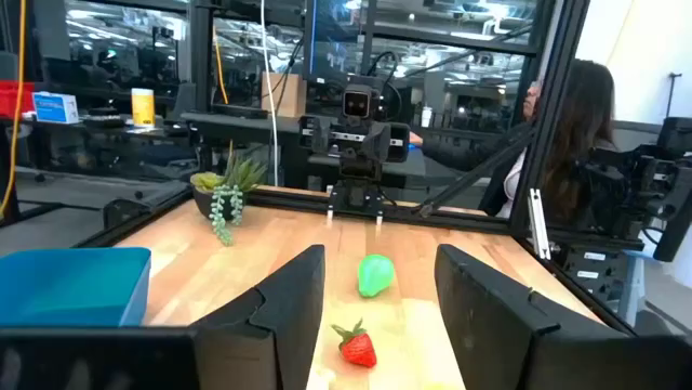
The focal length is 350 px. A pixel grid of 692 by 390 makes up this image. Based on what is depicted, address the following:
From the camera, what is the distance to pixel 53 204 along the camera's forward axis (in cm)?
270.1

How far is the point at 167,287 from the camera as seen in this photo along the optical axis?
1.424ft

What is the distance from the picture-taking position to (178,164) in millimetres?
2983

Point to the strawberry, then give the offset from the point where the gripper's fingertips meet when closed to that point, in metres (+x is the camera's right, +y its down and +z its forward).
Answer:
(357, 347), offset (-0.002, 0.126, 0.231)

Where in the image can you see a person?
(572, 119)

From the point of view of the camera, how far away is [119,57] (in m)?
3.095

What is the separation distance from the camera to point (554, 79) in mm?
670

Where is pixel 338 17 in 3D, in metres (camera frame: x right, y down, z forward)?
(-0.032, -0.560, 1.082)

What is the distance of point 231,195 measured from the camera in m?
0.634

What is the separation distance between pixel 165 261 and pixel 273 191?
35.7 cm

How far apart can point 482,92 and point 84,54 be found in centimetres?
353.4

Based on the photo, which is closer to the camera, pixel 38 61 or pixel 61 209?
pixel 61 209

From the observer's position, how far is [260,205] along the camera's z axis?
774mm

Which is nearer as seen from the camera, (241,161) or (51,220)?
(241,161)

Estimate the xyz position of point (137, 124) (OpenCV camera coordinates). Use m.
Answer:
(-1.212, -0.426, 1.991)

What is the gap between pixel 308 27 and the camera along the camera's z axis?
934 millimetres

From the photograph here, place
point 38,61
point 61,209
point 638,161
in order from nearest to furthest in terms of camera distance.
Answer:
point 638,161
point 61,209
point 38,61

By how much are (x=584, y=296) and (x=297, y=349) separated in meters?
0.601

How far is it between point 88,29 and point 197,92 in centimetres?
285.0
